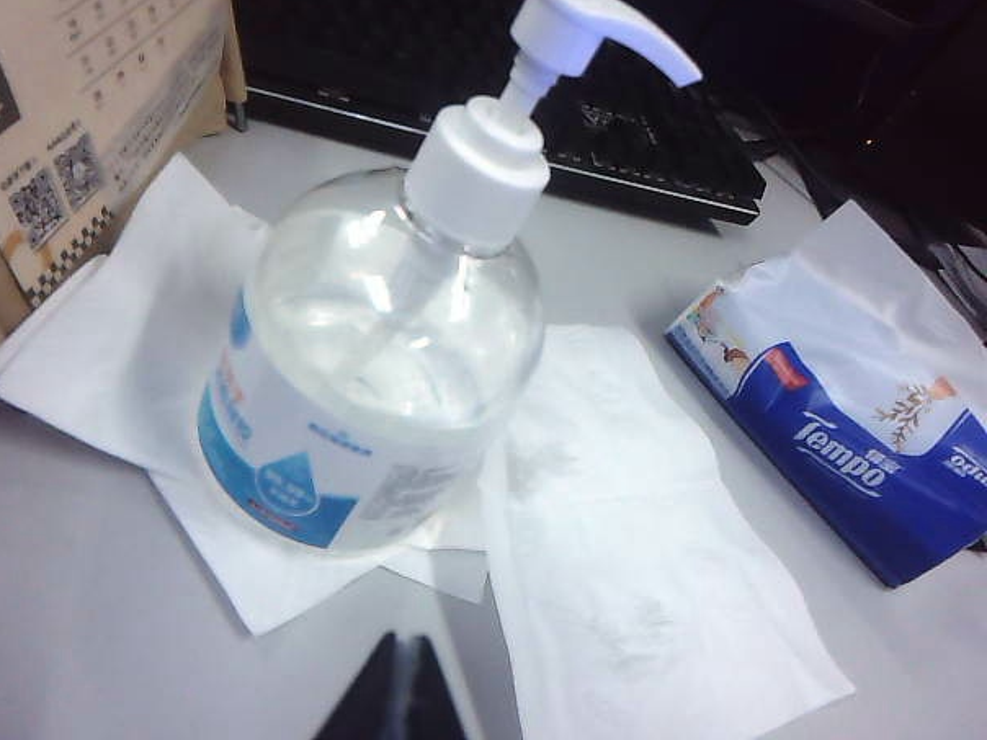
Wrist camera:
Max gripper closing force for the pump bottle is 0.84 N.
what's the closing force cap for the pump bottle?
The closing force cap is 0.84 N.

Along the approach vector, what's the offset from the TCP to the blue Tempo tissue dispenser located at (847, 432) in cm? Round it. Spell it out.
Twenty-one centimetres

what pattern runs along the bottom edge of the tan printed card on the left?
checkered

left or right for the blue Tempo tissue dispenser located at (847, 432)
Right

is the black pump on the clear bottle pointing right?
The pump points right, but it's white, not black.

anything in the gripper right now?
No, the black gripper tip at the bottom isn't holding anything.

